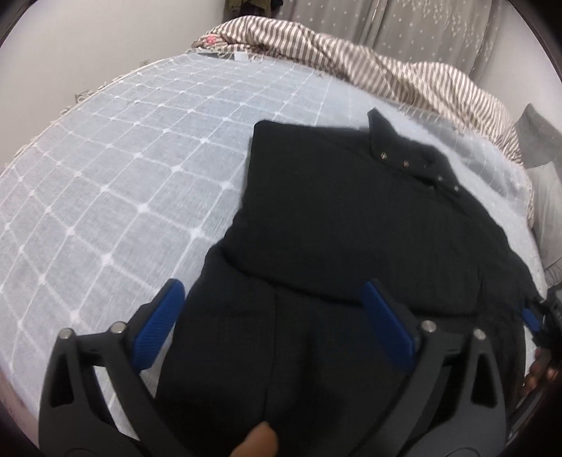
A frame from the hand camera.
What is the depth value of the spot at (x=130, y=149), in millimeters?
The camera is 262 mm from the spot at (x=130, y=149).

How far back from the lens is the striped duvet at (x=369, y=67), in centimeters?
Looks like 57.1 cm.

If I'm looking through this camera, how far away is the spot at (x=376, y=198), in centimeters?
That's 25.7 cm.

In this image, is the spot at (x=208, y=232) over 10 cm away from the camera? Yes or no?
Yes

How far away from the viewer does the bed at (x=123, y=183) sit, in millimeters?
Looks like 228 mm.

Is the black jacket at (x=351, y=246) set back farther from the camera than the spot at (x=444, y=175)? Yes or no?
No

